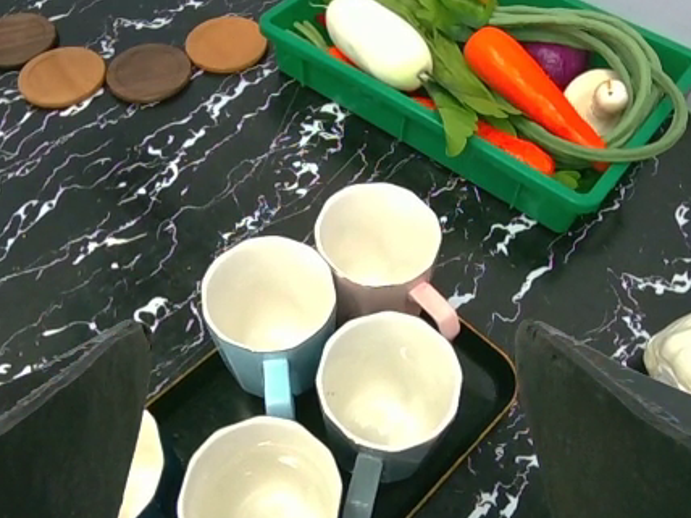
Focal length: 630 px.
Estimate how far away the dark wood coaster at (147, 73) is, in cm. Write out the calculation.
True size ≈ 8.9 cm
Edge pixels: (107, 73), (191, 73)
Size in the image = 191 - 107 = 84 px
Distance = focal length * true size / size in the image = 630 * 8.9 / 84 = 66.8 cm
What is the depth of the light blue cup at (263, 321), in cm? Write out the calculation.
True size ≈ 8.0 cm
Edge pixels: (201, 300), (325, 342)
Size in the image = sqrt((325 - 201)^2 + (342 - 300)^2) = 131 px
Distance = focal length * true size / size in the image = 630 * 8.0 / 131 = 38.5 cm
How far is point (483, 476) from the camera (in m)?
0.44
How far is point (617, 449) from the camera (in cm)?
9.6
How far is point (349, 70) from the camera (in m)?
0.58
